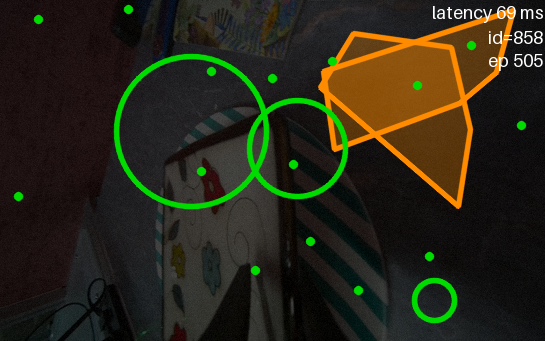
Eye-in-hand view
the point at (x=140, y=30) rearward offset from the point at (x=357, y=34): 0.105 m
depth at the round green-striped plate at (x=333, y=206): 0.127 m
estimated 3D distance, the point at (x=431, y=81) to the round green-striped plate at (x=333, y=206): 0.086 m
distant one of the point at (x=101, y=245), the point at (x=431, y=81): The point at (x=101, y=245)
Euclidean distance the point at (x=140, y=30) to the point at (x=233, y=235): 0.262 m
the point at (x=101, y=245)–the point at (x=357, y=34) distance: 0.525 m
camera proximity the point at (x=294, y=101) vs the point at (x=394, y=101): The point at (x=394, y=101)
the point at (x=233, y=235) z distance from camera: 0.120 m
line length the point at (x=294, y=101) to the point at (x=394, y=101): 0.068 m
